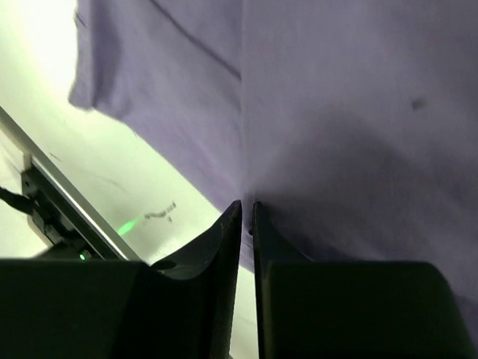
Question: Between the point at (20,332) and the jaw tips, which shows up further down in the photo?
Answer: The point at (20,332) is further down in the photo.

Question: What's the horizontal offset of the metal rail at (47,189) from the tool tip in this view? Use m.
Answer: For the metal rail at (47,189): 0.185 m to the left.

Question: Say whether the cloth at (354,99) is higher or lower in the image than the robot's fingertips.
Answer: The cloth at (354,99) is higher in the image.

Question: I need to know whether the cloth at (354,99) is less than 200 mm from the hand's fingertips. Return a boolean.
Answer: True

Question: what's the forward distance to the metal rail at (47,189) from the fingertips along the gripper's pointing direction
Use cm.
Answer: Still 7.9 cm.

